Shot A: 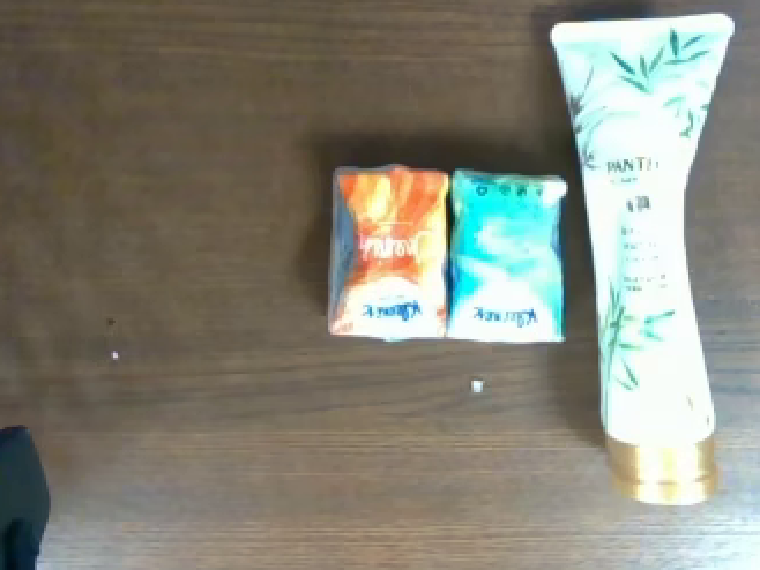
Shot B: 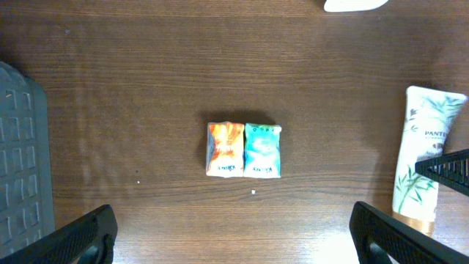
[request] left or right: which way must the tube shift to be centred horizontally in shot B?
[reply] left
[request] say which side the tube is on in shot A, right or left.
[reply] right
